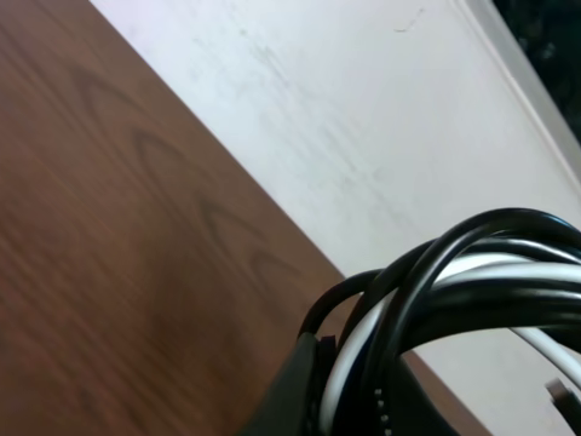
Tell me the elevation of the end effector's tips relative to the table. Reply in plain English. The fingertips are 32.5 centimeters off the table.
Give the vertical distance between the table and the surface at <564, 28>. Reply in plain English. The surface at <564, 28> is 42.4 centimeters above the table.
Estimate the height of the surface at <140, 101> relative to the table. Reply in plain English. Relative to the table, the height of the surface at <140, 101> is 0.0 centimeters.
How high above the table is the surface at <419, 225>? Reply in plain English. Measured up from the table, the surface at <419, 225> is at 16.1 centimeters.
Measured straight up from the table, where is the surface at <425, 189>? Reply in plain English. The surface at <425, 189> is 20.1 centimeters above the table.
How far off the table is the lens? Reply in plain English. The camera is 39.1 centimeters above the table.
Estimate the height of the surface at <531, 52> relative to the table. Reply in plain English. Measured up from the table, the surface at <531, 52> is at 38.2 centimeters.
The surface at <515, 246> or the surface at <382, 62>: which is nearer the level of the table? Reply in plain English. The one that's lower is the surface at <382, 62>.
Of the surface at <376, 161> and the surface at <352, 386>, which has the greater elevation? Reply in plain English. Of the surface at <376, 161> and the surface at <352, 386>, the surface at <352, 386> is higher.
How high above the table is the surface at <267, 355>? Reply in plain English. Measured up from the table, the surface at <267, 355> is at 0.0 centimeters.
